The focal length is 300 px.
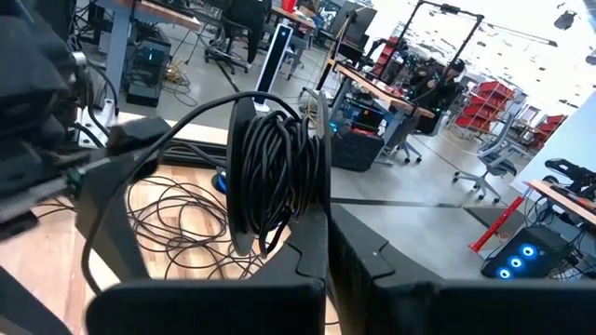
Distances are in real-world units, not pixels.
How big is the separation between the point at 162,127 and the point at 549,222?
3.164 meters

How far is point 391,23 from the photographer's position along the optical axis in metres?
3.847

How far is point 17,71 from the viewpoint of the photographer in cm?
12.2

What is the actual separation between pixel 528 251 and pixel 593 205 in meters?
0.670

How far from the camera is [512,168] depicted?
3699mm

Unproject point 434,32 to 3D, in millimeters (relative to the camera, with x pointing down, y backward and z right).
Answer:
(-1641, -3676, 1693)

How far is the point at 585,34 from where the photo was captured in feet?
13.133

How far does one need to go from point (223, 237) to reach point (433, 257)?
218.8 centimetres

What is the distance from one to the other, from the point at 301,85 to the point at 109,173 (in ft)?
14.874

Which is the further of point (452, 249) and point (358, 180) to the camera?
point (358, 180)

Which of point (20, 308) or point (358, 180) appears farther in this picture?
point (358, 180)

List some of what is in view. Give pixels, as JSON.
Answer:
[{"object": "cords", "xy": [275, 172]}]

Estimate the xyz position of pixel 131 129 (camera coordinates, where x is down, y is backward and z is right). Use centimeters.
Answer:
(-2.2, -18.7, -10.3)

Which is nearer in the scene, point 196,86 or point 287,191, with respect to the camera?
point 287,191

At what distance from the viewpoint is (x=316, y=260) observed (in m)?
0.064

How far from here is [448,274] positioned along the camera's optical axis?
211.8cm

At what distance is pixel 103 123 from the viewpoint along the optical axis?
0.549 metres

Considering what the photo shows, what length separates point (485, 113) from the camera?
15.679 ft
